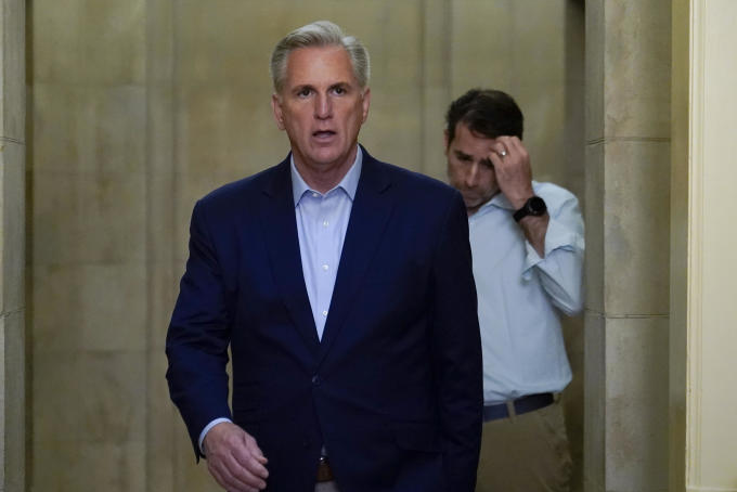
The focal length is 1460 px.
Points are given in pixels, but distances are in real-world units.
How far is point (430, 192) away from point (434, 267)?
17 cm

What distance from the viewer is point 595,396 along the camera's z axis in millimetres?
3750

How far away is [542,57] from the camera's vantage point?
649 cm

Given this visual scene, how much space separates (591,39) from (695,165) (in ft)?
1.80

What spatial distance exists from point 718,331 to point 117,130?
12.5 ft

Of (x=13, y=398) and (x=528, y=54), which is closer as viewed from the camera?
(x=13, y=398)

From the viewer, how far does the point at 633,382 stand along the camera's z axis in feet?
12.1

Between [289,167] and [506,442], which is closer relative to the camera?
[289,167]

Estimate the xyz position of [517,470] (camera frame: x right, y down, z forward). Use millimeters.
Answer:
(444, 671, 4344)

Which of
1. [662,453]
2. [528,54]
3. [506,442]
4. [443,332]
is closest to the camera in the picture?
[443,332]

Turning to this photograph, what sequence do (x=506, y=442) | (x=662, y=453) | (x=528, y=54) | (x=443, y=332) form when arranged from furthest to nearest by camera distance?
(x=528, y=54)
(x=506, y=442)
(x=662, y=453)
(x=443, y=332)

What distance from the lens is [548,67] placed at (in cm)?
649

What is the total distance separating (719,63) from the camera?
343cm

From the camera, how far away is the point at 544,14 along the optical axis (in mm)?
6488

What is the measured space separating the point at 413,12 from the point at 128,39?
1313 millimetres

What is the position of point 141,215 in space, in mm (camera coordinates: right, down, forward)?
(-1043, -142, 6667)

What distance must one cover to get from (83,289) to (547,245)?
9.82ft

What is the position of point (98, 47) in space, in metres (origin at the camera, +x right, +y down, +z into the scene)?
(-1.23, -0.90, 6.60)

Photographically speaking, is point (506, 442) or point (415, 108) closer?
point (506, 442)

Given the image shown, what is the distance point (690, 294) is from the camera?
3.43 metres

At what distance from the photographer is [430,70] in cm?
671

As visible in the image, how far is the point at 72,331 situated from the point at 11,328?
294 cm

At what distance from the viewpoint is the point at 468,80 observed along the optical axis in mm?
6580
